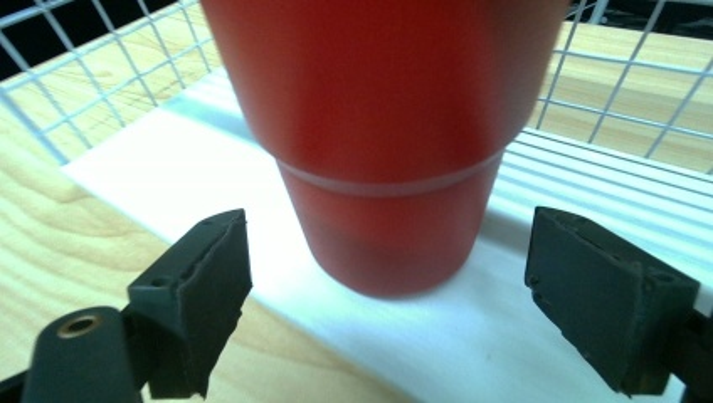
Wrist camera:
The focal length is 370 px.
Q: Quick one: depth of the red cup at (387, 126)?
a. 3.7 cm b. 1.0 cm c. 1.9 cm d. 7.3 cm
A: d.
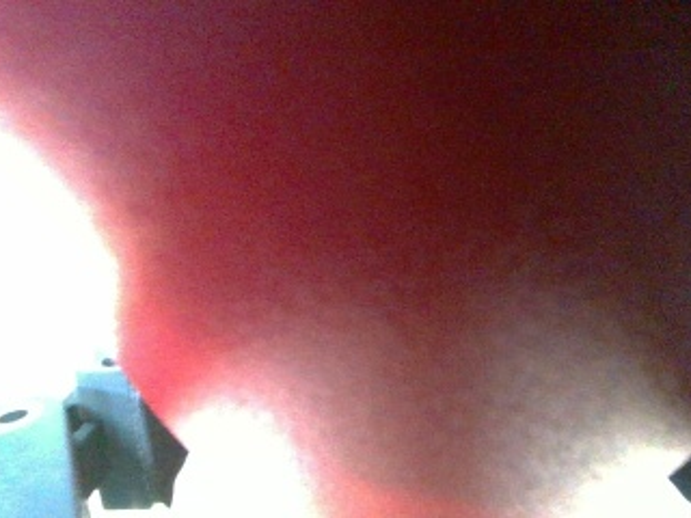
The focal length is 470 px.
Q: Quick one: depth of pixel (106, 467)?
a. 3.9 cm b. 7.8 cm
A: b.
